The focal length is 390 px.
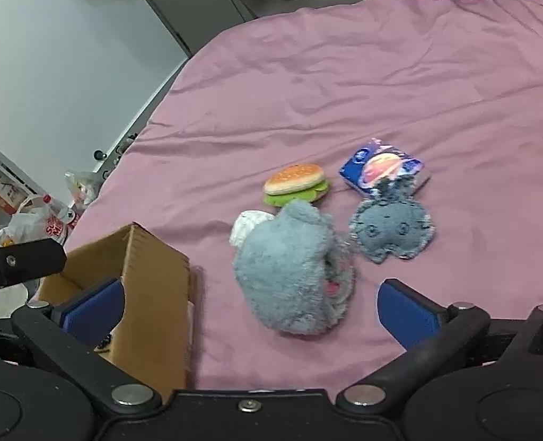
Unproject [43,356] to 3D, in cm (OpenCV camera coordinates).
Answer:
(-4.5, 2.8, 6.6)

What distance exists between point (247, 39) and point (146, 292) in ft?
1.655

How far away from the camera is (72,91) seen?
135.4cm

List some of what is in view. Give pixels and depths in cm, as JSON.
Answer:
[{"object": "fluffy grey-blue plush", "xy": [291, 275], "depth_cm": 26.5}]

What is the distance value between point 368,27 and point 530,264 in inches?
15.69

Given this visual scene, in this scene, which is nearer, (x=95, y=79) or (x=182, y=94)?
(x=182, y=94)

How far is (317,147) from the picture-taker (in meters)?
0.422

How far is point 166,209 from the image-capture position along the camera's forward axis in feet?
1.612

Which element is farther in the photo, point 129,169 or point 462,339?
point 129,169

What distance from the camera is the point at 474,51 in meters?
0.375

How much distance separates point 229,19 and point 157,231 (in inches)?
49.17

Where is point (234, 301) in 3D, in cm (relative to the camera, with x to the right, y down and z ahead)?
(-3.4, 7.5, 36.3)

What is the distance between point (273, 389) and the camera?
0.290 m

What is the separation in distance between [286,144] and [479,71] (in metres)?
0.236

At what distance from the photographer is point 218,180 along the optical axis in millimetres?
473

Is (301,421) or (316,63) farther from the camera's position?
(316,63)

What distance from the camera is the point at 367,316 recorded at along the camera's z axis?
289 mm

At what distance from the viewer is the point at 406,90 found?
40.3cm
